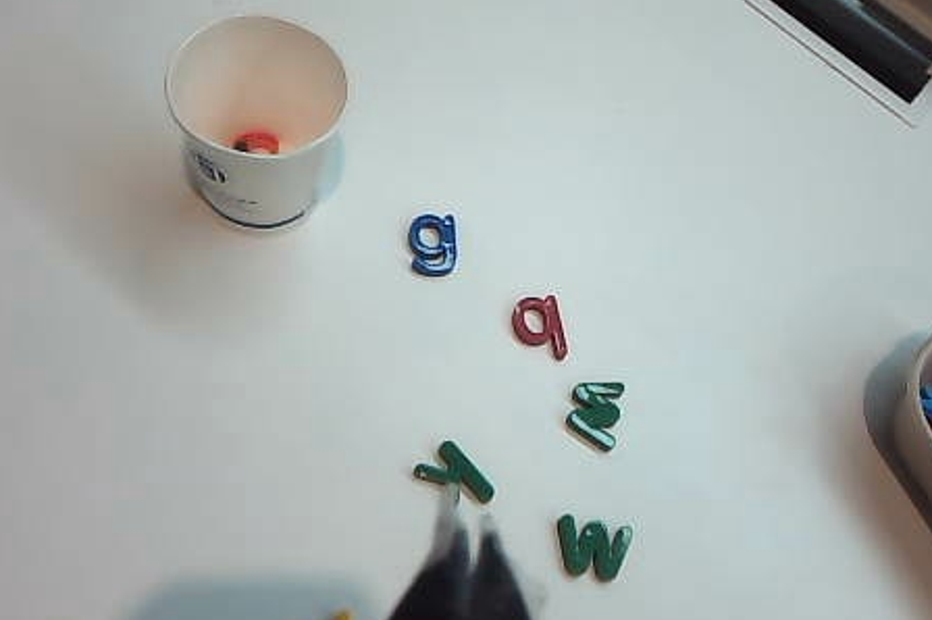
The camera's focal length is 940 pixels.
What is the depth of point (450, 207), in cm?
47.8
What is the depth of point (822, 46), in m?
0.61
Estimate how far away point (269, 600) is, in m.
0.36
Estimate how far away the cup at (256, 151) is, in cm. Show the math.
True size ≈ 9.5 cm
Opposite edges: (256, 15), (256, 227)
Size in the image = 227 − 15 = 212 px
Distance from the camera = focal length × true size ÷ size in the image = 940 × 9.5 ÷ 212 = 42.1 cm
